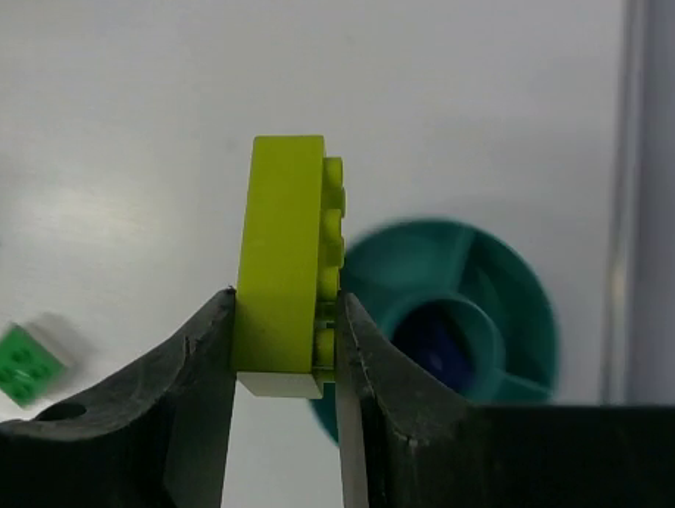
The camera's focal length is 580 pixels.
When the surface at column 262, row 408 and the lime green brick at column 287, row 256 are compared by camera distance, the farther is the surface at column 262, row 408.
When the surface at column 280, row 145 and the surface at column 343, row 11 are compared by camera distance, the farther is the surface at column 343, row 11.
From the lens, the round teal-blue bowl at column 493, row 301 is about 397 millimeters away.
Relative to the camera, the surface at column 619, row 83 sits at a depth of 452 millimeters.
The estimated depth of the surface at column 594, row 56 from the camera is 451 millimeters.
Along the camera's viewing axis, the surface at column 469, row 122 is 438 millimeters out.
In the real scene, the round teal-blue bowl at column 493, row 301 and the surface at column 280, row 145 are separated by 279 millimeters, point to point.
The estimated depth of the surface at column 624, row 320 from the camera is 450 millimeters.
